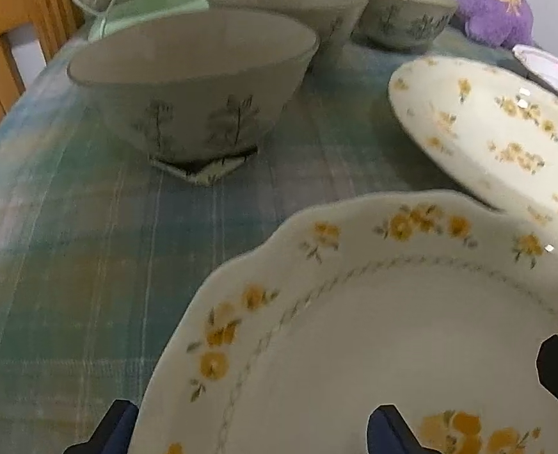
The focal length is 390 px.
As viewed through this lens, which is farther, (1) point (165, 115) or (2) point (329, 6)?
(2) point (329, 6)

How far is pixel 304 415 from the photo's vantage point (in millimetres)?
118

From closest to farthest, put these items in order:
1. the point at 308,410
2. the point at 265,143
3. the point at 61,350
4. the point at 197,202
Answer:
1. the point at 308,410
2. the point at 61,350
3. the point at 197,202
4. the point at 265,143

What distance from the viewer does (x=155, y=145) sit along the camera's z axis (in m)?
0.175

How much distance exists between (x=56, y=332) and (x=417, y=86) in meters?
0.255

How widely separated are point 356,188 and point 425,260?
0.070 m

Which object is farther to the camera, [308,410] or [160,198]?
[160,198]

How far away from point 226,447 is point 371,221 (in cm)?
9.9

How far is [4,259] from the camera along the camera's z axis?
0.176 metres

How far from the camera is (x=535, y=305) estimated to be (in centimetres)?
14.6

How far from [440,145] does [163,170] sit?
0.506ft

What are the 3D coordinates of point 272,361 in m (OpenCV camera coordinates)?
(-0.002, 0.045, 0.125)

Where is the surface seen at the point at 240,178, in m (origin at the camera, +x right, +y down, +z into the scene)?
(-0.021, -0.027, 0.216)

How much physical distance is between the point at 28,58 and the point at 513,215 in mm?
695

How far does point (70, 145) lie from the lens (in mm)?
243

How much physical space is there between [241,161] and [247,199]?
0.103 feet

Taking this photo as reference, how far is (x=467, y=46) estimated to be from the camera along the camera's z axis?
418 mm

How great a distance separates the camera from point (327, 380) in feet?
0.417

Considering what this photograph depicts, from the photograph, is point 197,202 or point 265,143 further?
point 265,143

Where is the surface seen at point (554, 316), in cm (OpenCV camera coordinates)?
(12.5, 3.3, 14.2)

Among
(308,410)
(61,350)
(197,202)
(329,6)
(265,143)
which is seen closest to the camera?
(308,410)

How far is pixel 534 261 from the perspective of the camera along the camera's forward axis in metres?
0.150

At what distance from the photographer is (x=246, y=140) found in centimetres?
18.8
